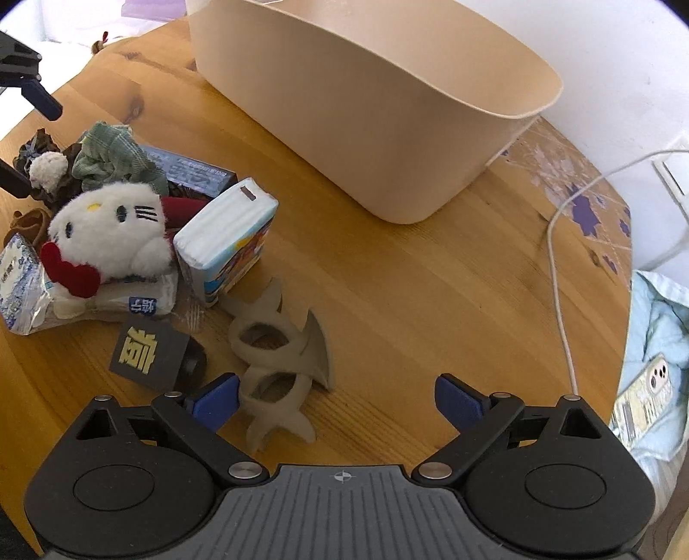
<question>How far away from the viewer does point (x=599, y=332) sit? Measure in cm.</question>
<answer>23.1 centimetres</answer>
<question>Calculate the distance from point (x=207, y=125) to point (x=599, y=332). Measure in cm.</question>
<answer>39.9 centimetres</answer>
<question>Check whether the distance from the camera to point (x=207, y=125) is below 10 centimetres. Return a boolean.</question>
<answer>false</answer>
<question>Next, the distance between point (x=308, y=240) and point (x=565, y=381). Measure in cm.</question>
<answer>22.7 centimetres</answer>
